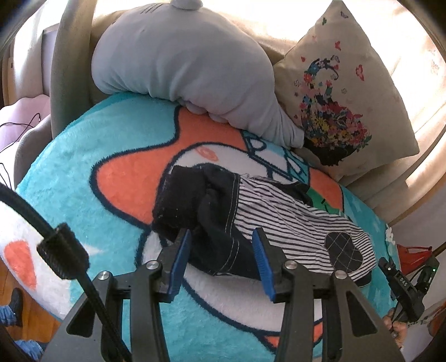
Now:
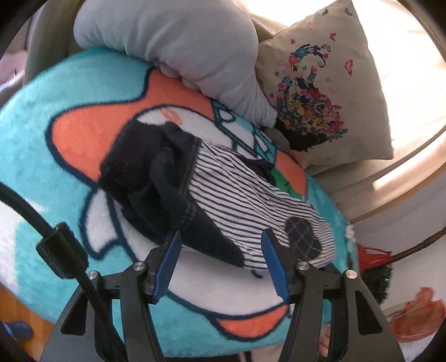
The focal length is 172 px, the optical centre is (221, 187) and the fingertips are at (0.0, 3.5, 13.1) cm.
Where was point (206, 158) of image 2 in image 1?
[246, 192]
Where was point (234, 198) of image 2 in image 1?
[275, 226]
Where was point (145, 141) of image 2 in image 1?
[190, 186]
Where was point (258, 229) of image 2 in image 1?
[299, 251]
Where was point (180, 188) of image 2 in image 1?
[227, 225]
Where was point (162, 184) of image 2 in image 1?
[210, 224]
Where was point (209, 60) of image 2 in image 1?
[232, 93]
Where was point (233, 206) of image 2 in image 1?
[275, 233]
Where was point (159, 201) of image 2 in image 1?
[209, 239]
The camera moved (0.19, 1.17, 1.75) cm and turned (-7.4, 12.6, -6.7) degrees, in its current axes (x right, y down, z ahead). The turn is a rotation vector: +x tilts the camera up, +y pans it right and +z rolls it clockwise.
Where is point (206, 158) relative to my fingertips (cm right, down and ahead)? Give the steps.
Match in image 1: (246, 192)
Lens distortion: too large to triangulate
Estimated depth ≈ 17.6 cm
Right of the camera = (x − centre x) × depth / focal length = (206 − 221) × 17.6 / 172 = -1.5 cm
Down from the camera = (y − centre y) × depth / focal length = (158 − 187) × 17.6 / 172 = -3.0 cm
From the fingertips = (right, down, depth) − fingertips = (-1.5, -3.0, 17.6) − (0.0, 3.5, 13.1) = (-1.5, -6.5, 4.5) cm
If I closed now, would that point be between the fingertips? no
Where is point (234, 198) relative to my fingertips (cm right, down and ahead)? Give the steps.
Match in image 1: (275, 226)
Lens distortion: small
With the camera's turn undone = (275, 226) rotated by (7.4, -12.6, 6.7) degrees = (232, 206)
Disparity in y = 206 − 198 = 8 px, too small to triangulate
Estimated depth ≈ 18.2 cm
Right of the camera = (x − centre x) × depth / focal length = (234 − 221) × 18.2 / 172 = 1.4 cm
Down from the camera = (y − centre y) × depth / focal length = (198 − 187) × 18.2 / 172 = 1.2 cm
From the fingertips = (right, down, depth) − fingertips = (1.4, 1.2, 18.2) − (0.0, 3.5, 13.1) = (1.4, -2.3, 5.1) cm
If I closed now, would that point be between the fingertips? no
